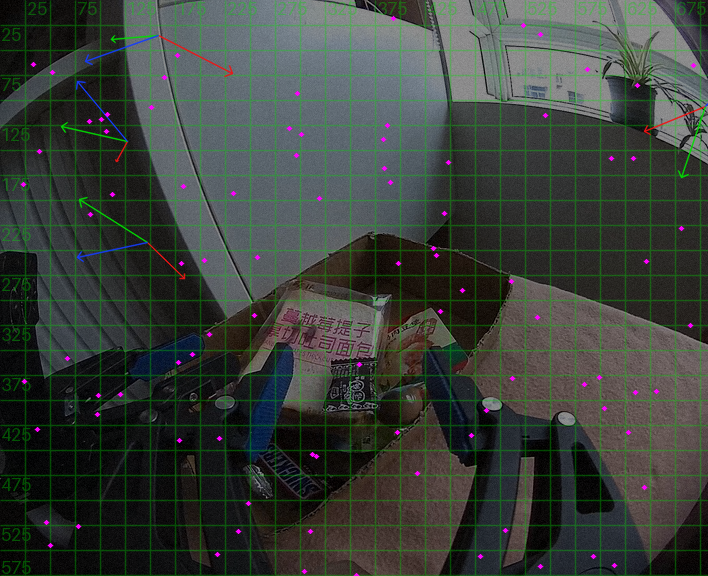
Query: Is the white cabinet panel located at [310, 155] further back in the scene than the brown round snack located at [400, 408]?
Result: Yes
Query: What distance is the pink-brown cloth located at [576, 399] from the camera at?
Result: It's roughly 151 mm from the lens.
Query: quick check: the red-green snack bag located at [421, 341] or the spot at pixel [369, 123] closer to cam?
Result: It looks like the red-green snack bag located at [421, 341] is nearer.
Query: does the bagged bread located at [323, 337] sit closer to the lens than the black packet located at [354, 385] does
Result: No
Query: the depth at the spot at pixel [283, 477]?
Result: The spot at pixel [283, 477] sits about 134 mm away.
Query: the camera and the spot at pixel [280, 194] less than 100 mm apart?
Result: No
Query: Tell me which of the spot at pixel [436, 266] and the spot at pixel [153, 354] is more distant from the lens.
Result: It's the spot at pixel [436, 266].
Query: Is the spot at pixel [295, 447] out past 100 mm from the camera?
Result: Yes
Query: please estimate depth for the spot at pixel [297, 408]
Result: Roughly 141 mm from the viewpoint.
